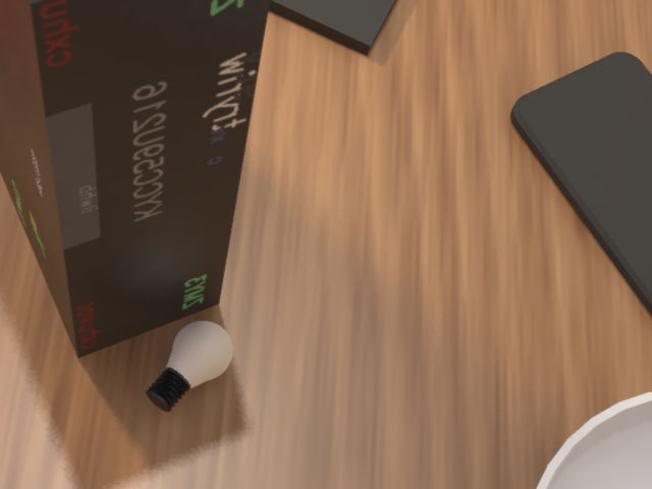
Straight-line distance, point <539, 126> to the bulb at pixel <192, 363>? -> I'd say 18.7 cm.
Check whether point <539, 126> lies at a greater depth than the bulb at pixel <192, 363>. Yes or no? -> Yes.
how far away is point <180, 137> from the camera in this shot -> 31.7 cm.
